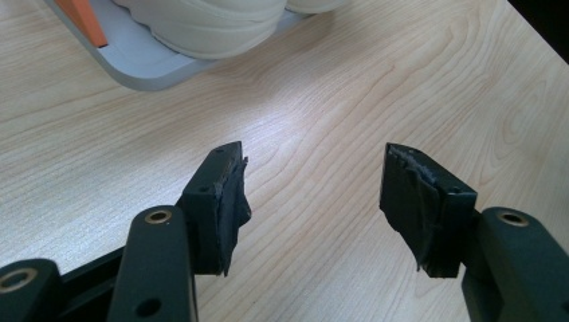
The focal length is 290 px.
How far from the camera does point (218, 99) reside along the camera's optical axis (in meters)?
0.187

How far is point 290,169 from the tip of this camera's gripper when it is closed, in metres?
0.076

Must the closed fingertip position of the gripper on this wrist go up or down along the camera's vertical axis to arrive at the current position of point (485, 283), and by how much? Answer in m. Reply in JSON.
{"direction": "down", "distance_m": 0.026}

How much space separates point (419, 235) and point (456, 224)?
0.011 meters

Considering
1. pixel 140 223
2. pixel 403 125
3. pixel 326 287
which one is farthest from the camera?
pixel 403 125

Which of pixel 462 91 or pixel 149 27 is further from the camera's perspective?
pixel 462 91

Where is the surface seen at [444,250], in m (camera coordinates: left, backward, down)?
(-0.042, -0.075, 0.023)

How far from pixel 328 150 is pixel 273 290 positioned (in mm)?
98

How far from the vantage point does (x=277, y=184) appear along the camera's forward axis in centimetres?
18.0

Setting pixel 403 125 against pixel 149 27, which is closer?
pixel 149 27

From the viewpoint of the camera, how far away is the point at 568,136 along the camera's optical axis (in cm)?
34.9

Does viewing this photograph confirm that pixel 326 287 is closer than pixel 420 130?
Yes

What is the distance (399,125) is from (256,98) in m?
0.123

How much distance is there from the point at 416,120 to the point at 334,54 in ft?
0.299

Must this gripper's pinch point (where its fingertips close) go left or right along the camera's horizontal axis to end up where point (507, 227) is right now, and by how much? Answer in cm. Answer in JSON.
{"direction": "right", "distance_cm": 3.9}

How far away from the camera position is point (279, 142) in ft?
0.629

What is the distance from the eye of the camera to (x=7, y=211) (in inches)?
4.97

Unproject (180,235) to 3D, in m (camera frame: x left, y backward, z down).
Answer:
(0.023, -0.063, 0.016)

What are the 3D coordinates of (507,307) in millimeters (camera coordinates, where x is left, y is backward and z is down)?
(-41, -53, 27)

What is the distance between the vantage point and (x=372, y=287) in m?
0.177

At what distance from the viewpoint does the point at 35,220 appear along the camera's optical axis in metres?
0.128

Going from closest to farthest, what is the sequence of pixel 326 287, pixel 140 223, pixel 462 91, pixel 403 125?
pixel 140 223 → pixel 326 287 → pixel 403 125 → pixel 462 91

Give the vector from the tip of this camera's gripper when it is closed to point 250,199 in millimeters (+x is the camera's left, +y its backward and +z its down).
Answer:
(30, -58, 20)

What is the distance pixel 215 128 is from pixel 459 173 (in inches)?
8.11

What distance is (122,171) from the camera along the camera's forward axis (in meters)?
0.150

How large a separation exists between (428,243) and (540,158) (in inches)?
12.90

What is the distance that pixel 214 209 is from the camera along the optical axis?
72mm
